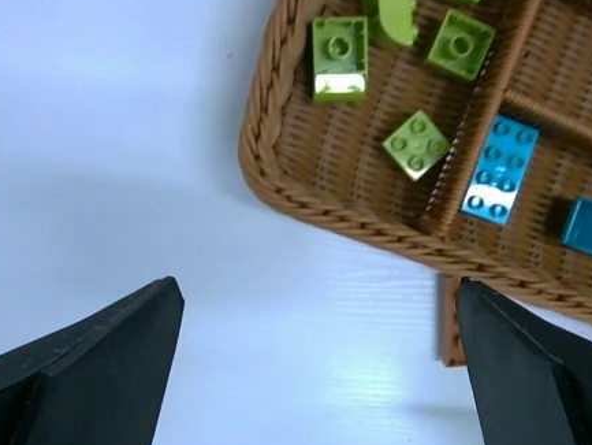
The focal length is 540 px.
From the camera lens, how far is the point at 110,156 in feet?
1.12

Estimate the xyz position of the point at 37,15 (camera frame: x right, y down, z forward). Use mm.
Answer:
(-153, -123, 331)

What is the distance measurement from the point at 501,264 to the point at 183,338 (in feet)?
0.68

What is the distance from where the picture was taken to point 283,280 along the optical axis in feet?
1.17

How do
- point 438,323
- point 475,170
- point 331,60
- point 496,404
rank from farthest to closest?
point 438,323 > point 331,60 > point 475,170 > point 496,404

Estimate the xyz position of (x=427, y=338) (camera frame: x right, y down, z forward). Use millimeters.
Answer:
(91, 80, 363)

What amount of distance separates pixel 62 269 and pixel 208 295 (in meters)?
0.09

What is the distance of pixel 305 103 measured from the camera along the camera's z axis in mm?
335

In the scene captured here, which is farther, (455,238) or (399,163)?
(455,238)

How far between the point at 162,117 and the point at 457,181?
0.603 ft

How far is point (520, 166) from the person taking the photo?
322mm

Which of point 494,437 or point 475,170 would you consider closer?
point 494,437

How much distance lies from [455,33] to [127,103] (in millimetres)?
205

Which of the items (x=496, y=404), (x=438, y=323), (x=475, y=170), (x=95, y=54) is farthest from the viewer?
(x=438, y=323)

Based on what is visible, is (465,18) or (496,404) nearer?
(496,404)

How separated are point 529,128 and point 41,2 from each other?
12.07 inches

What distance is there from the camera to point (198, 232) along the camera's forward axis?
34.9cm

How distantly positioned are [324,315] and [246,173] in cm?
12.2

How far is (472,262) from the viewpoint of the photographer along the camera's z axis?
0.30m

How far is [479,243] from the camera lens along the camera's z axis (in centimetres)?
35.0

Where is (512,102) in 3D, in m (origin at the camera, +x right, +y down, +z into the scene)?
(0.121, -0.067, 0.290)

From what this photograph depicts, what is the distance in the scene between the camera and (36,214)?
1.132ft

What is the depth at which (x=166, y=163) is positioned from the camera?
0.34 m
